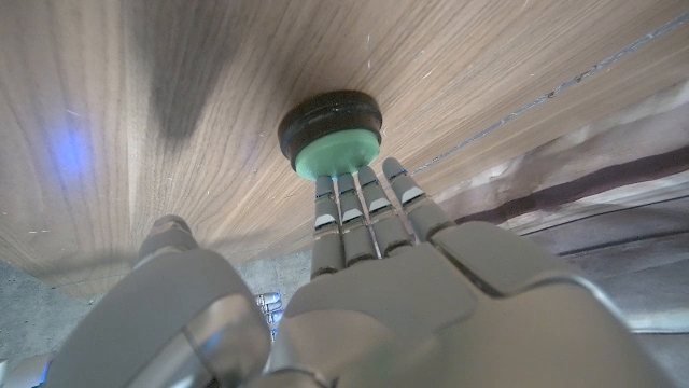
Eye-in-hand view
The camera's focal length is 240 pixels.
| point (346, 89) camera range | 131 millimeters |
